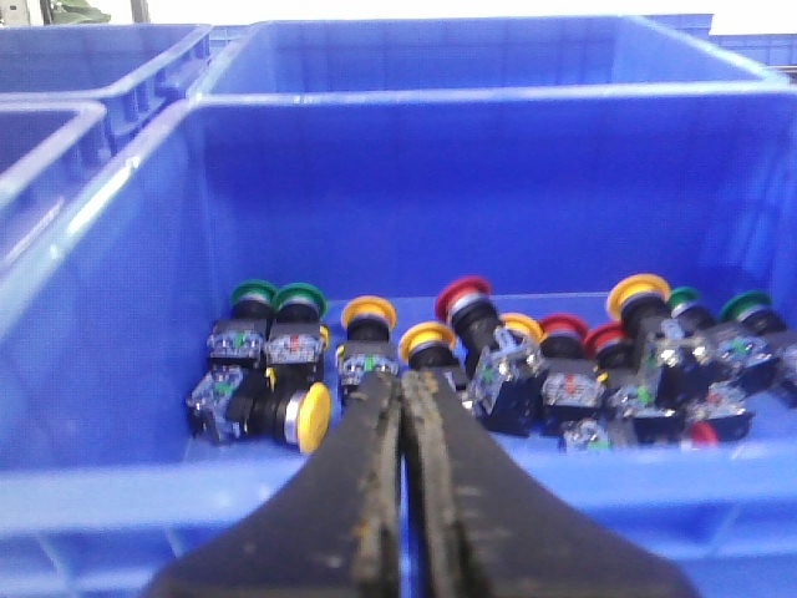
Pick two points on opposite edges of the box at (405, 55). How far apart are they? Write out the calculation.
Physical size ≈ 43.7 cm
Edges: (218, 56), (726, 54)
Size in pixels = √((726 − 218)² + (56 − 54)²) = 508 px
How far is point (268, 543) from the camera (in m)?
0.064
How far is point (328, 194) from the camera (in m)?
0.428
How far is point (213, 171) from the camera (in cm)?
41.1
